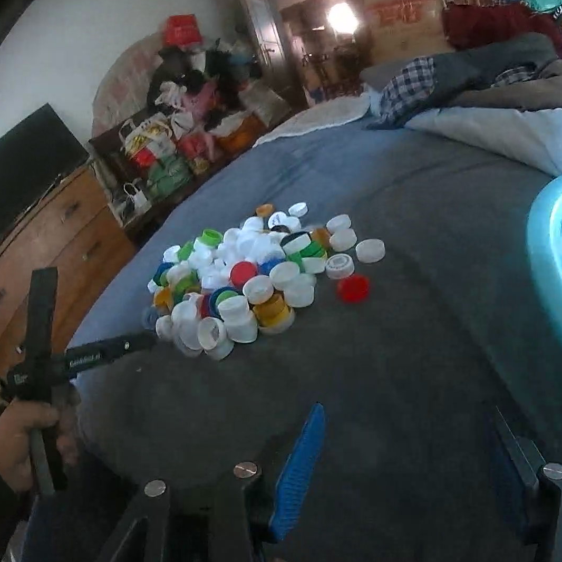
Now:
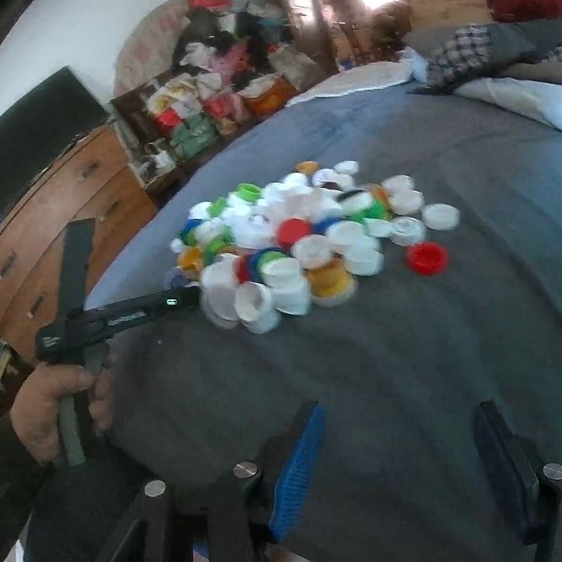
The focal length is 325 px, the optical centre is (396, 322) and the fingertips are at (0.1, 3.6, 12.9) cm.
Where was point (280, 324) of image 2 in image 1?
[232, 351]
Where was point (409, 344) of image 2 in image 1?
[335, 363]
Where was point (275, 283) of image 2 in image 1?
[228, 317]
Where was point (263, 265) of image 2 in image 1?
[219, 302]
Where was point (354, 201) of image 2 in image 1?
[295, 243]
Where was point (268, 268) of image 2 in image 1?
[222, 304]
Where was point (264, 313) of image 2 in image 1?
[220, 343]
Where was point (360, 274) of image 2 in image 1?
[296, 307]
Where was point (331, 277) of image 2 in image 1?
[273, 310]
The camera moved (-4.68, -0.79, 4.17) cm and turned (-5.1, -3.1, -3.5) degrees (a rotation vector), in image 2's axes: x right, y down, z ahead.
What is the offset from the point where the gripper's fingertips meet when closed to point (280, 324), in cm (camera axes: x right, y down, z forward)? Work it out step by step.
Same point in image 1: (232, 351)
Lens distortion: too large to triangulate
Depth ≈ 24.9 cm
Right of the camera ≈ -9.3 cm
Down from the camera ≈ 0.1 cm
From the fingertips = (right, down, depth) − fingertips = (-9.3, 0.1, 24.9) − (0.1, 3.6, 12.9) = (-9.4, -3.5, 12.0) cm
Would the fingertips close on that exact spot? no
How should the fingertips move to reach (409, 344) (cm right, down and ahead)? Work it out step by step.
Same point in image 1: (335, 363)
Lens distortion: small
Without the rotation = (335, 363) rotated by (5.1, 3.1, 3.5) degrees = (352, 330)
Parallax in x = 352 − 409 = -57 px
Pixels from centre = 352 − 396 = -44 px
Depth = (focal length × move right − pixels from centre × move ahead) / parallax = (325 × (-4.68) − (-44) × 4.17) / (-57) = (-1521 − (-183.48)) / (-57) = -1337.52 / (-57) = 23.5 cm
Right of the camera = (x − centre x) × depth / focal length = (409 − 396) × 23.5 / 325 = 0.9 cm
Down from the camera = (y − centre y) × depth / focal length = (344 − 322) × 23.5 / 325 = 1.6 cm
From the fingertips = (right, down, depth) − fingertips = (0.9, 1.6, 23.5) − (0.1, 3.6, 12.9) = (0.8, -2.0, 10.6) cm
Would the fingertips close on that exact spot? no
